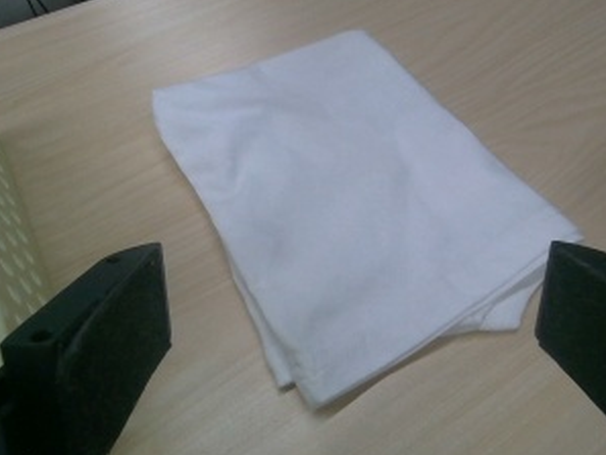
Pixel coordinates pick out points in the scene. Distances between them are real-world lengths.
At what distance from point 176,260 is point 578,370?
0.205 meters

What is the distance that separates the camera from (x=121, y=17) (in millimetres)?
390

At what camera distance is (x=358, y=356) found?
0.198 metres

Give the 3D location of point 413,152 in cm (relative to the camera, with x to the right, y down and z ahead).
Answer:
(6.8, -4.6, 27.3)

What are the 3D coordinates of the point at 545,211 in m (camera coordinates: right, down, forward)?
(0.129, -0.009, 0.233)

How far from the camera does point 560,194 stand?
261 millimetres

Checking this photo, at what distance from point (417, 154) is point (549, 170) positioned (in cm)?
8.3

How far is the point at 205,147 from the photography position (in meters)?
0.272

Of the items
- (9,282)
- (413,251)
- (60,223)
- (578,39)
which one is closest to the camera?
(9,282)

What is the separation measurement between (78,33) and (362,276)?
32.8 cm

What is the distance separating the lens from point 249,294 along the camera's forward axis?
223mm

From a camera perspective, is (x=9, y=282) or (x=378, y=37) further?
(x=378, y=37)

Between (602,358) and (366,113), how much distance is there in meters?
0.240

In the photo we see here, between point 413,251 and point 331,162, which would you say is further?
point 331,162

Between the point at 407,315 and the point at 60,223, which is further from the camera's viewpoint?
the point at 60,223

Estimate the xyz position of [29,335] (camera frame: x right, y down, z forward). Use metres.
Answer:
(-0.038, 0.015, 0.061)

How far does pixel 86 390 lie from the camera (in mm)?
66

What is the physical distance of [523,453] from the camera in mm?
184

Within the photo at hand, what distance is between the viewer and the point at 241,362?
212mm

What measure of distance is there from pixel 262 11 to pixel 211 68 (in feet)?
0.281

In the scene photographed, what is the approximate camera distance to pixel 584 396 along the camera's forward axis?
0.196 m

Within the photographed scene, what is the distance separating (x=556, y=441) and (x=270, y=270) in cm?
14.8

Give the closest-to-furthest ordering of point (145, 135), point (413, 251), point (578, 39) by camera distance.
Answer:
point (413, 251) < point (145, 135) < point (578, 39)
